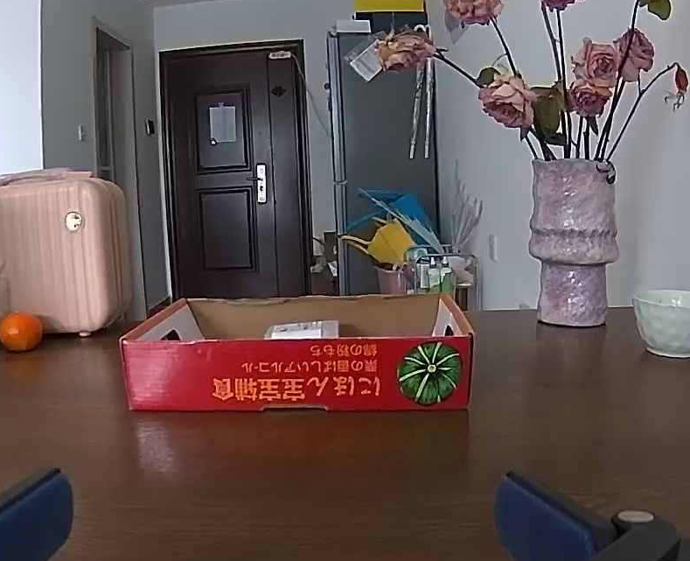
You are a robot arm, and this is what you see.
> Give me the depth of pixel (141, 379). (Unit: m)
0.58
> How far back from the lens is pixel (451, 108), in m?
2.94
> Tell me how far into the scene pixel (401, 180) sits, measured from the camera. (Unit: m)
3.39
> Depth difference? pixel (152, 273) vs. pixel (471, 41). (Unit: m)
2.38
